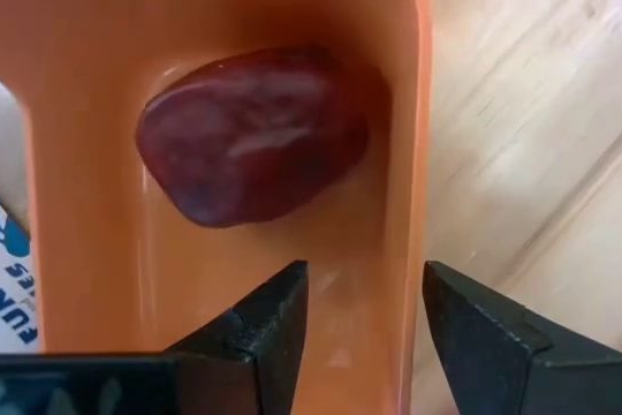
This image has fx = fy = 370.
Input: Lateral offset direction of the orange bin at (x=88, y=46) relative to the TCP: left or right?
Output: left
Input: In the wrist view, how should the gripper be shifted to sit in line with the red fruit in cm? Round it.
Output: left 4 / up 4
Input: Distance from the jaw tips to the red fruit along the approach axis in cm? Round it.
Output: 3
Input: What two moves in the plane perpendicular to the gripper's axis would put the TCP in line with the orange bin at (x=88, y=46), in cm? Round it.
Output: left 11 / up 7
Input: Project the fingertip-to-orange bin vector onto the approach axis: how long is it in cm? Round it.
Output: 6
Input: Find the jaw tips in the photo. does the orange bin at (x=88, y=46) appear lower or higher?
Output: higher
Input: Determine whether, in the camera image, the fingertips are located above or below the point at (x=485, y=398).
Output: above
